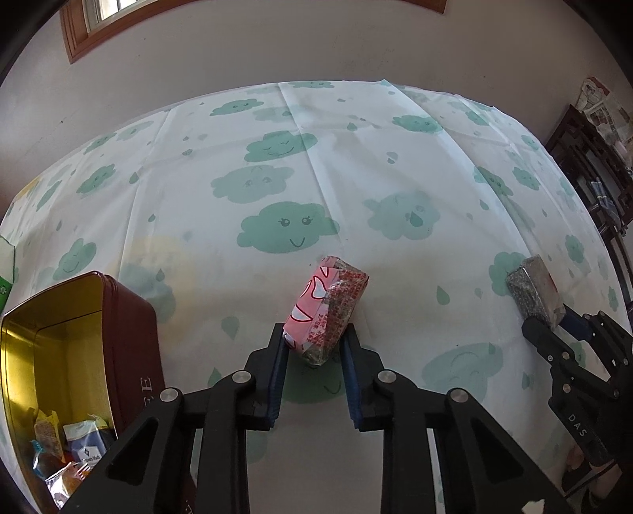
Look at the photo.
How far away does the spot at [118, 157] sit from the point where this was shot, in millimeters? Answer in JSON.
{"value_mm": 209}

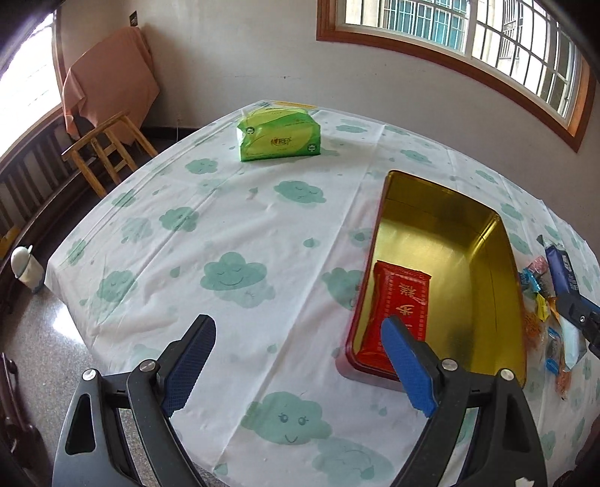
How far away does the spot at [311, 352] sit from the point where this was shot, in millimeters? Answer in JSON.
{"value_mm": 179}

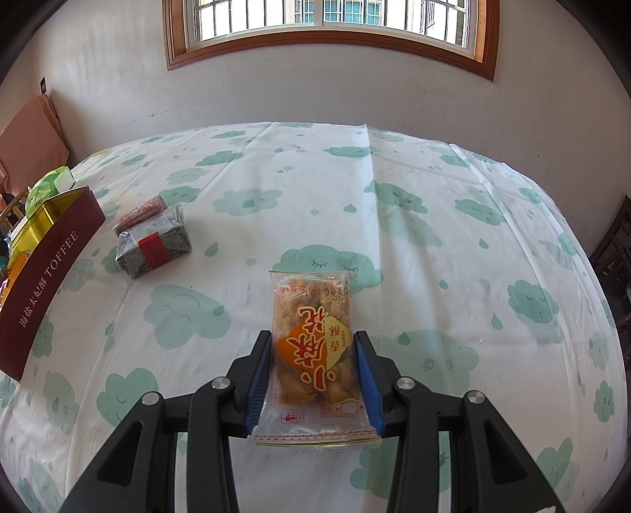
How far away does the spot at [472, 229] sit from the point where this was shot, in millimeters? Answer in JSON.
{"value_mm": 196}

